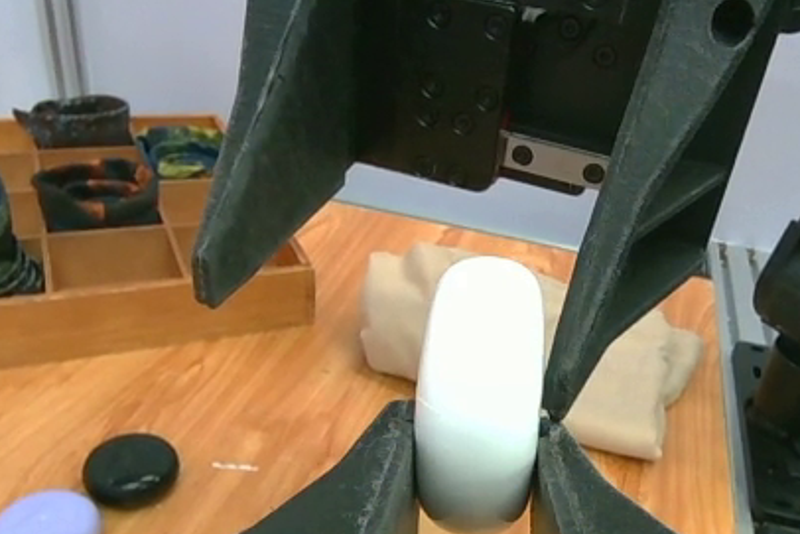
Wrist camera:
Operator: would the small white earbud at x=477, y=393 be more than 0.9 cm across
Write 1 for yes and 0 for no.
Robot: 1
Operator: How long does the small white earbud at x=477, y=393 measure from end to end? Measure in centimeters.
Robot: 4.7 cm
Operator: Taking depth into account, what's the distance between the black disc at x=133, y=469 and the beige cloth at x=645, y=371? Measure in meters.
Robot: 0.329 m
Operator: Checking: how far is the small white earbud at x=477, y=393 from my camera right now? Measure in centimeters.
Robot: 11.6 cm
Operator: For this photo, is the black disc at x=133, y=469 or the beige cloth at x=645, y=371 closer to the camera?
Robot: the black disc
